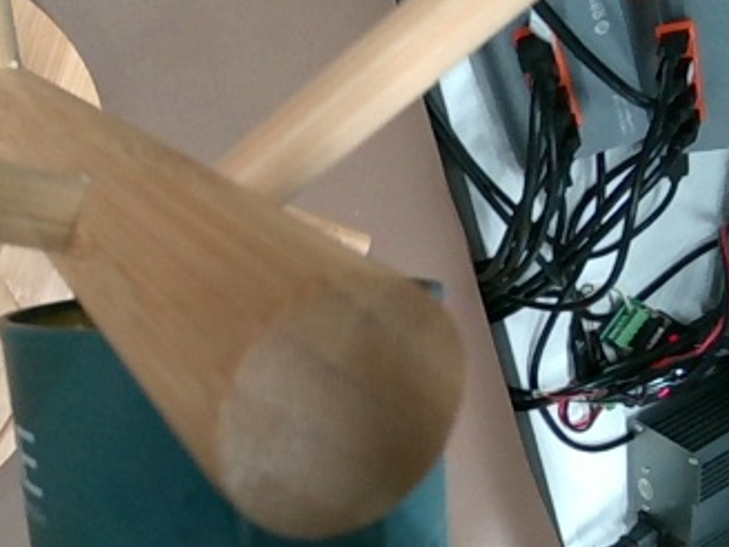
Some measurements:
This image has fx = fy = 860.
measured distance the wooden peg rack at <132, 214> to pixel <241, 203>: 16 millimeters
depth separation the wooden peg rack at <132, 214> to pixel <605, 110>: 327 millimeters
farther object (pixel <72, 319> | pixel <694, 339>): Pixel <694, 339>
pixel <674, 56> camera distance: 450 millimeters
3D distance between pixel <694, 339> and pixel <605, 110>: 194 millimeters
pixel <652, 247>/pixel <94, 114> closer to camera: Pixel <94, 114>
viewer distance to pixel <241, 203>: 98 millimeters
